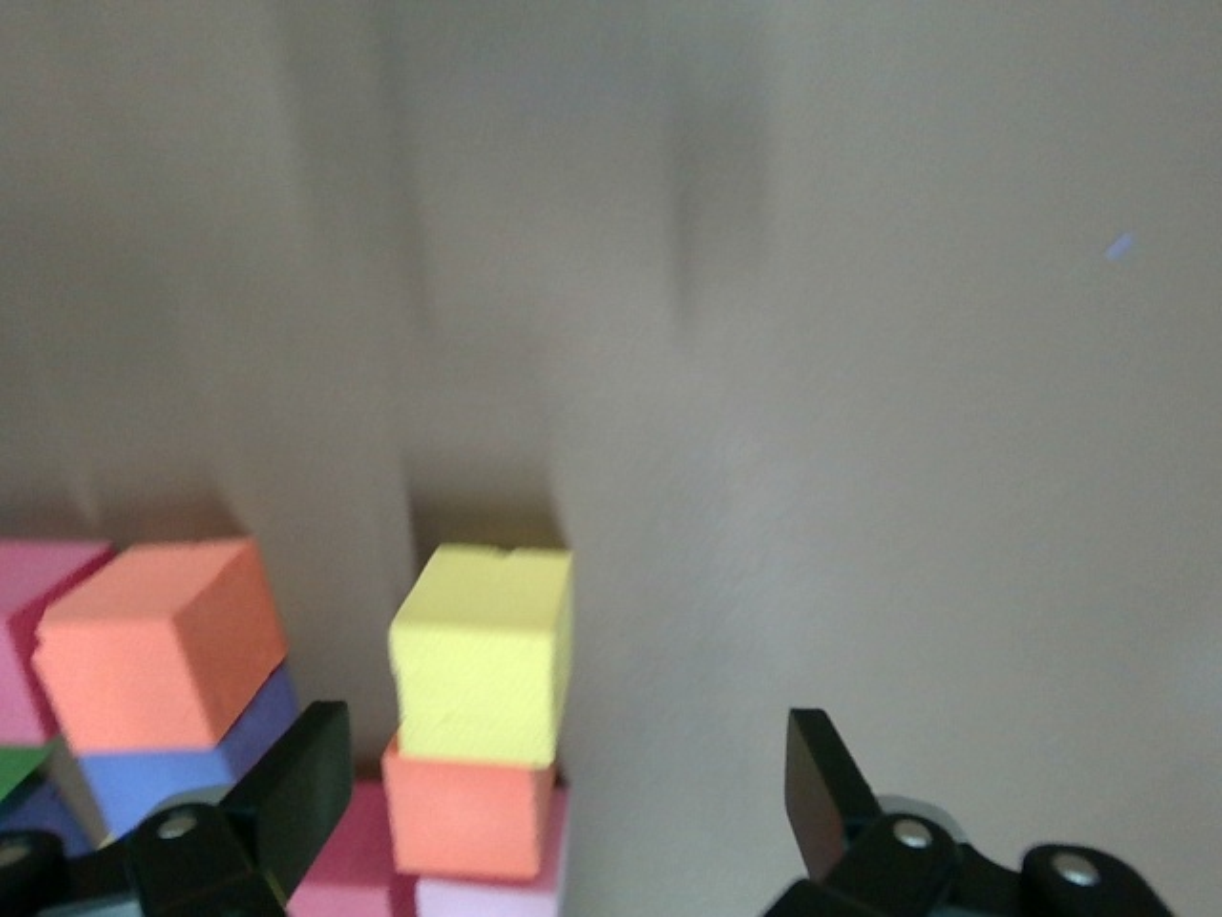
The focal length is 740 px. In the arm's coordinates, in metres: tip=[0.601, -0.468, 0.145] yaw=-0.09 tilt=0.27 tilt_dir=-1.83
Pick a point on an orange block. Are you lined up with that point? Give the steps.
Orange block: pixel (163, 644)
Going straight down, the gripper lands at: (608, 488)
Error right in the image ≈ -0.162 m
Error up in the image ≈ -0.038 m
Image right, in the arm's axes = (cos(yaw), sin(yaw)) = (cos(-0.09), sin(-0.09)) = (0.996, -0.090)
Image up, in the arm's axes = (-sin(yaw), cos(yaw)) = (0.090, 0.996)
Move = error right × image right + error up × image up = -0.162 × (0.996, -0.090) + (-0.038) × (0.090, 0.996) = (-0.165, -0.023) m
Target = tip + move = (0.601, -0.468) + (-0.165, -0.023) = (0.436, -0.491) m
Length of the move = √((-0.165)² + (-0.023)²) = 0.167 m
Lined up (within 0.02 m)? 0.167 ≥ 0.02, so no
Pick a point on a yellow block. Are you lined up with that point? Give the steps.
Yellow block: pixel (482, 631)
Going straight down, the gripper lands at: (608, 488)
Error right in the image ≈ -0.041 m
Error up in the image ≈ -0.028 m
Image right, in the arm's axes = (cos(yaw), sin(yaw)) = (cos(-0.09), sin(-0.09)) = (0.996, -0.090)
Image up, in the arm's axes = (-sin(yaw), cos(yaw)) = (0.090, 0.996)
Move = error right × image right + error up × image up = -0.041 × (0.996, -0.090) + (-0.028) × (0.090, 0.996) = (-0.043, -0.024) m
Target = tip + move = (0.601, -0.468) + (-0.043, -0.024) = (0.558, -0.492) m
Length of the move = √((-0.043)² + (-0.024)²) = 0.049 m
Lined up (within 0.02 m)? 0.049 ≥ 0.02, so no
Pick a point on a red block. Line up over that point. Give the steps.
Red block: pixel (41, 572)
Going straight down, the gripper lands at: (608, 488)
Error right in the image ≈ -0.236 m
Error up in the image ≈ -0.028 m
Image right, in the arm's axes = (cos(yaw), sin(yaw)) = (cos(-0.09), sin(-0.09)) = (0.996, -0.090)
Image up, in the arm's axes = (-sin(yaw), cos(yaw)) = (0.090, 0.996)
Move = error right × image right + error up × image up = -0.236 × (0.996, -0.090) + (-0.028) × (0.090, 0.996) = (-0.238, -0.007) m
Target = tip + move = (0.601, -0.468) + (-0.238, -0.007) = (0.363, -0.475) m
Length of the move = √((-0.238)² + (-0.007)²) = 0.238 m
Lined up to begin with (within 0.02 m)? 0.238 ≥ 0.02, so no
